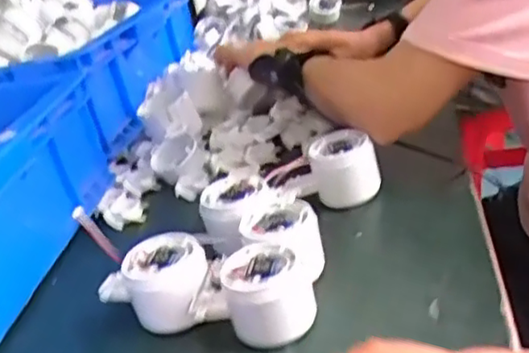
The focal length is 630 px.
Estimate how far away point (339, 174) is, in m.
0.550
